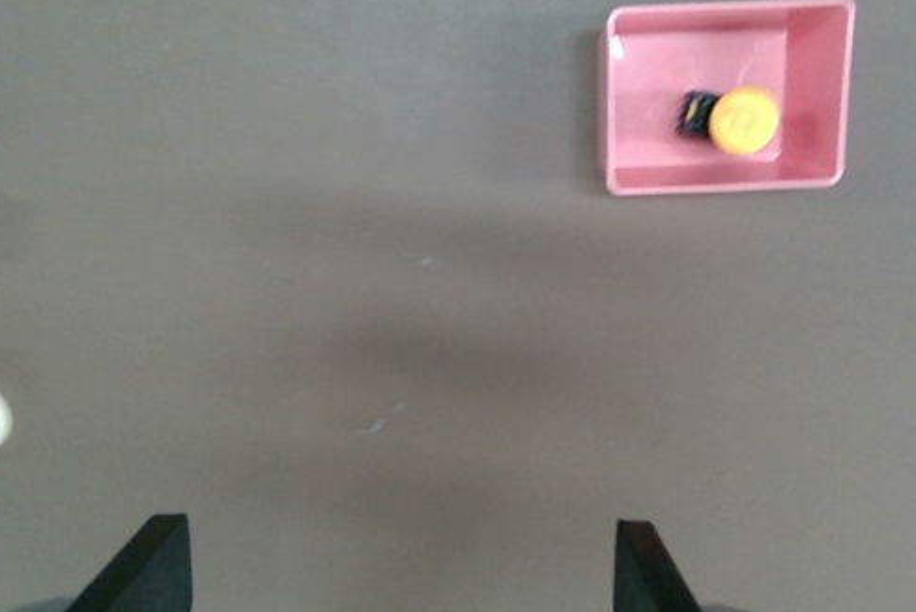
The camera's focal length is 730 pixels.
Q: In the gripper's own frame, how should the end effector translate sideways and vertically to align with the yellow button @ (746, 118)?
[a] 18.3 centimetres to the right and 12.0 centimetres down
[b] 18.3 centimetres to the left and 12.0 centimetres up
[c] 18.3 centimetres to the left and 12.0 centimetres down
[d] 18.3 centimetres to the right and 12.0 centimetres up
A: d
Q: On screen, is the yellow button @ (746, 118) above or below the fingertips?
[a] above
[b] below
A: a
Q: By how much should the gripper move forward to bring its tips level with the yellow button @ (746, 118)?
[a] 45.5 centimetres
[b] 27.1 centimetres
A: b
